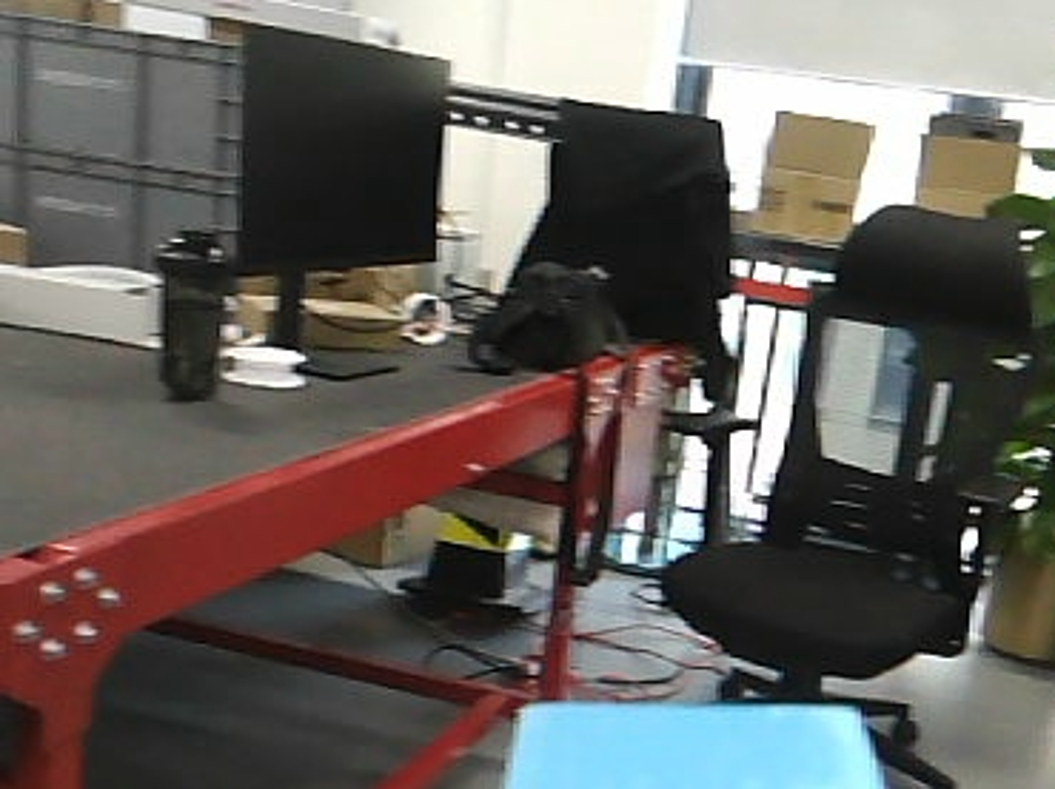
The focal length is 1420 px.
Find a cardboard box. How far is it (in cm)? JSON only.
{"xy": [814, 152], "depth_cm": 322.4}
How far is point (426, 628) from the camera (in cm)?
302.0
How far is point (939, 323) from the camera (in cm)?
257.0
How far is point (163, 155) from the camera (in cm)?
236.3
